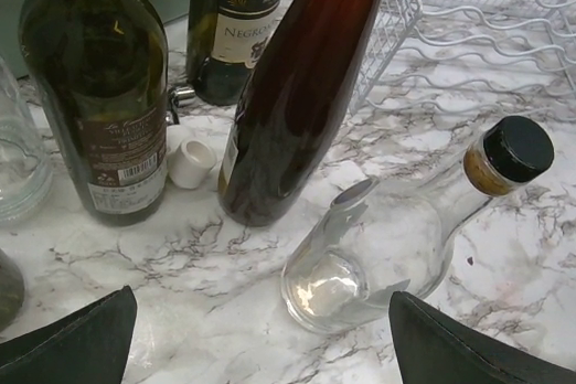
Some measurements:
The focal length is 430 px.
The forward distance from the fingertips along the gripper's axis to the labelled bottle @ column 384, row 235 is 0.094 m.
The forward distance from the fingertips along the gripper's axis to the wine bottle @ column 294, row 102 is 0.151 m.
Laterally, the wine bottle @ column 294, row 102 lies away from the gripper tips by 0.014 m to the right.
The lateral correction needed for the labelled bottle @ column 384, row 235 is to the right.
